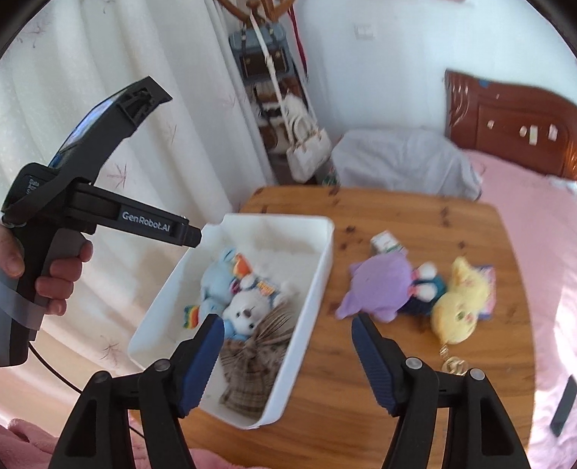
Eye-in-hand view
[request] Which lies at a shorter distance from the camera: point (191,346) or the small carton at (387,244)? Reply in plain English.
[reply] Comparing how far point (191,346) and the small carton at (387,244) are from the camera, the nearer is point (191,346).
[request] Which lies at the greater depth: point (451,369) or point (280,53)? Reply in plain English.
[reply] Between point (451,369) and point (280,53), the more distant from the lens is point (280,53).
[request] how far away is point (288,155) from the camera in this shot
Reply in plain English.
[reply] The depth of point (288,155) is 81.7 cm.
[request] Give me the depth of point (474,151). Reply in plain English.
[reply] From where the picture was taken, point (474,151) is about 74.3 cm away.
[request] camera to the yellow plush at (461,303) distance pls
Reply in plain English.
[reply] The range from the camera to the yellow plush at (461,303) is 22.5 cm.
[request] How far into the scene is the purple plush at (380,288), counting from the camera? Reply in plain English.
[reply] As far as I can tell, the purple plush at (380,288) is 28.1 cm from the camera.
